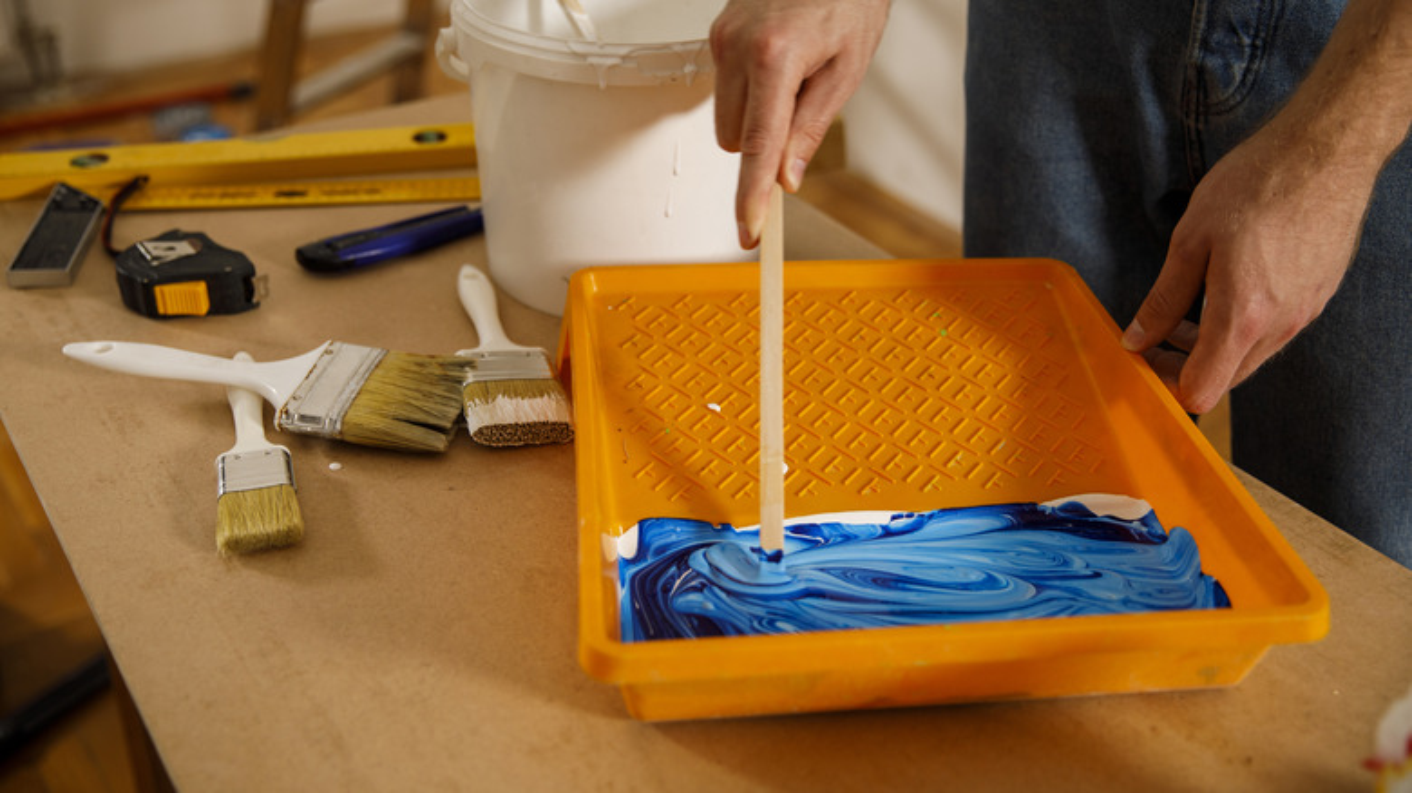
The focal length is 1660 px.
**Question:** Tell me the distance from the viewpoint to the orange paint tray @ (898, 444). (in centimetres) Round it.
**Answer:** 85

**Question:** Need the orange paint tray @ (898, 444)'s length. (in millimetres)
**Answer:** 389

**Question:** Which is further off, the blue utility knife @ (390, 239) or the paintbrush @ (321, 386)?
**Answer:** blue utility knife

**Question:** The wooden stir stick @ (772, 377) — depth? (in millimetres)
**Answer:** 775

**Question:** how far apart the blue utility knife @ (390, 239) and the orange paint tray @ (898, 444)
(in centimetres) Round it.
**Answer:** 37

